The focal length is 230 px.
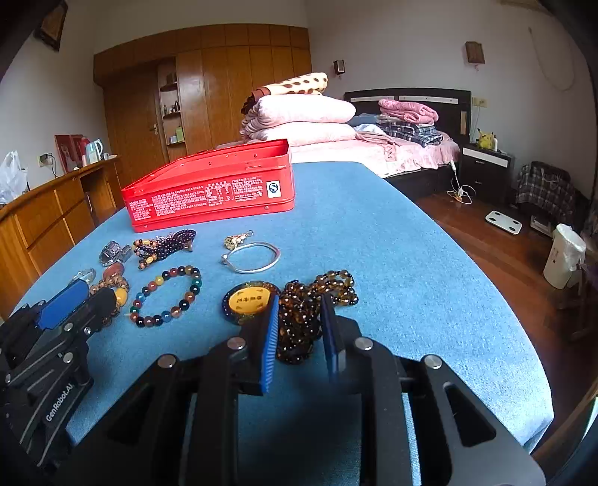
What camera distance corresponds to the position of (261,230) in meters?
0.24

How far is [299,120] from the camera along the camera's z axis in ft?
3.85

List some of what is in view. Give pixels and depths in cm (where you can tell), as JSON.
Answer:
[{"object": "thin silver bangle", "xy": [254, 258]}, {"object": "yellow round pendant", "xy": [249, 301], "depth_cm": 14.1}]

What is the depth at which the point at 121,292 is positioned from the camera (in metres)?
0.15

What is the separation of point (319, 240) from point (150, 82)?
416.5 centimetres

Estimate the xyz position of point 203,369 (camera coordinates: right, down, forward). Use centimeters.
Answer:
(-3.1, 4.0, 6.3)

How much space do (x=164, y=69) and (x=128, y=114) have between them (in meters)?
0.92

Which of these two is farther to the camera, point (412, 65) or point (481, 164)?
point (412, 65)

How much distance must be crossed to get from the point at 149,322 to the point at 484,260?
1.33m

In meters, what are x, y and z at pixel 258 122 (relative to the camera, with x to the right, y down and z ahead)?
(-0.239, -0.708, 1.179)

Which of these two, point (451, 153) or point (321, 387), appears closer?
point (321, 387)

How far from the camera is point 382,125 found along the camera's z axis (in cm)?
165.0

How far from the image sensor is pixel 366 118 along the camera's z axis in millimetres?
2303

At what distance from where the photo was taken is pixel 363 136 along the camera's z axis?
1.38 m

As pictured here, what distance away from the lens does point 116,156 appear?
173.4cm

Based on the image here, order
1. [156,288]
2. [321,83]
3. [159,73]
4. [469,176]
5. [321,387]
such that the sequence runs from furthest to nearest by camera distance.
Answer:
[159,73] → [469,176] → [321,83] → [156,288] → [321,387]

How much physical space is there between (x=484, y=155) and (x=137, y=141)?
4.51 m

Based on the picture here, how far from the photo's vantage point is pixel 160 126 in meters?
2.86
